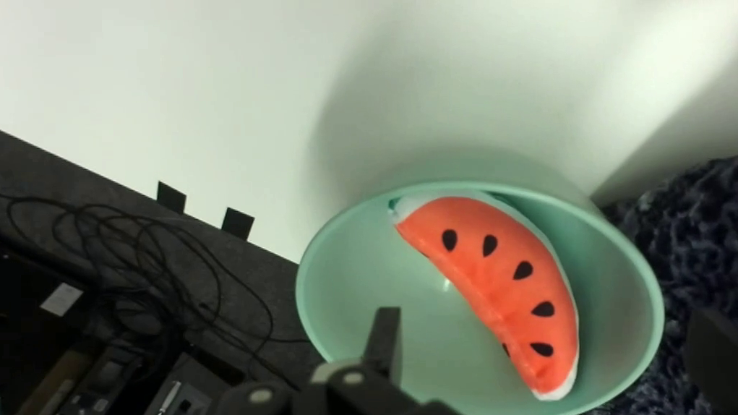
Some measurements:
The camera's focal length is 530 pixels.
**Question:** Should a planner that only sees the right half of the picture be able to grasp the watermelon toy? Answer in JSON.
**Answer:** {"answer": "yes"}

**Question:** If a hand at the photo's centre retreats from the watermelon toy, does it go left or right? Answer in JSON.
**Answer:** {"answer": "left"}

